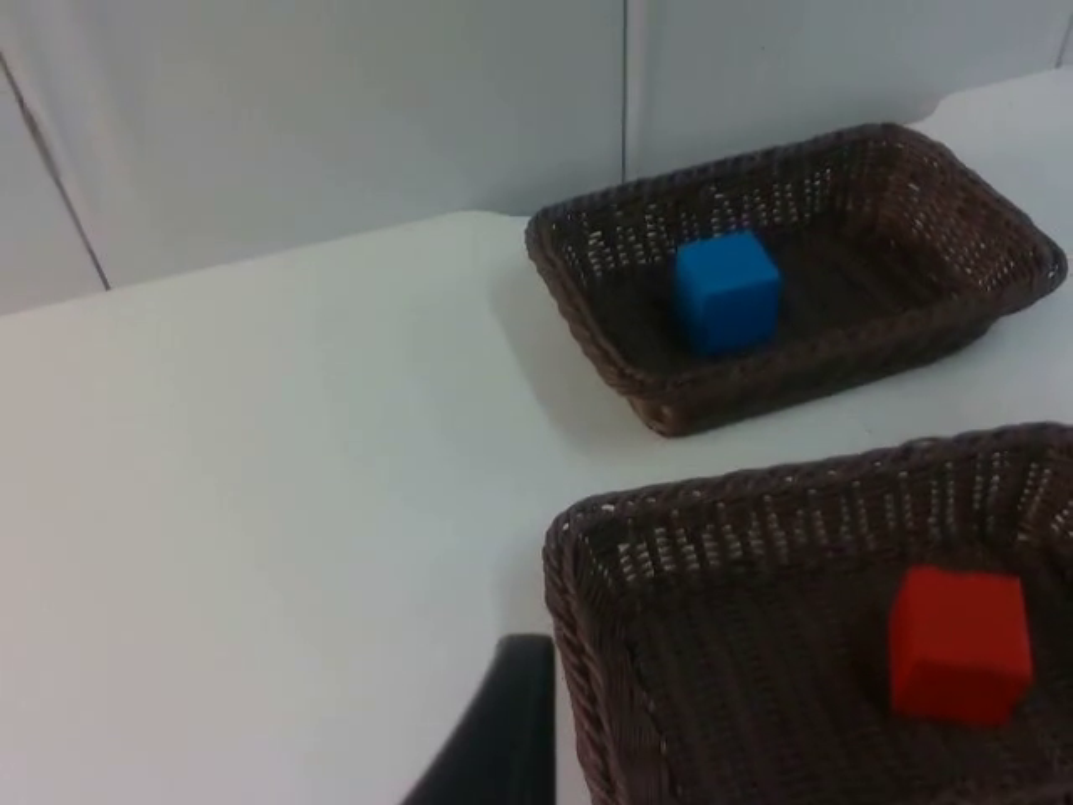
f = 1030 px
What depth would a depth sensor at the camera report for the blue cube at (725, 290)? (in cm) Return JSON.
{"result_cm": 60.4}
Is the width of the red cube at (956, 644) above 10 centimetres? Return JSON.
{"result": false}
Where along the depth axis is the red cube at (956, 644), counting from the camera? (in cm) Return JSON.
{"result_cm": 44.3}
